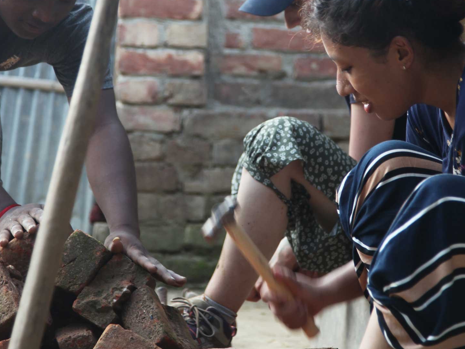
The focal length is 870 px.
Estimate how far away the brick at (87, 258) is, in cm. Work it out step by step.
Endpoints: (95, 239), (56, 287)
Physical size ≈ 17.1 cm
Size in the image = √((95 - 56)² + (287 - 239)²) = 62 px
Depth = focal length × physical size / size in the image = 870 × 17.1 / 62 = 240.0 cm
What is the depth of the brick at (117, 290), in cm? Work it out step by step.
Endpoints: (139, 265), (86, 320)
Physical size ≈ 20.9 cm
Size in the image = √((139 - 86)² + (320 - 265)²) = 76 px
Depth = focal length × physical size / size in the image = 870 × 20.9 / 76 = 239.2 cm
